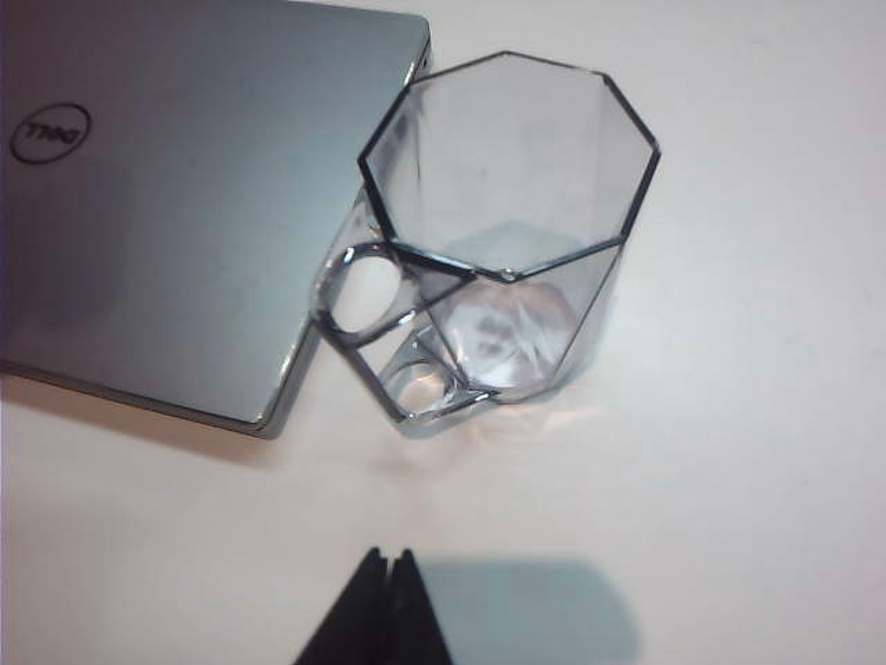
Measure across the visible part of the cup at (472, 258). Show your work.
Real span ≈ 13.7 cm
Edges: (415, 421), (543, 60)
Span in the image = √((543 − 415)² + (421 − 60)²) = 383 px
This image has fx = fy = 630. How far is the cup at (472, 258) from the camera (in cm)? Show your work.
Depth = focal length × real span ÷ span in the image = 630 × 13.7 ÷ 383 = 22.5 cm
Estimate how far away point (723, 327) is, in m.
0.25
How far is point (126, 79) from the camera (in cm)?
31.9
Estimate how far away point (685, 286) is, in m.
0.26
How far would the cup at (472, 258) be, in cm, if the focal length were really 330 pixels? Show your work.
Depth = focal length × real span ÷ span in the image = 330 × 13.7 ÷ 383 = 11.8 cm
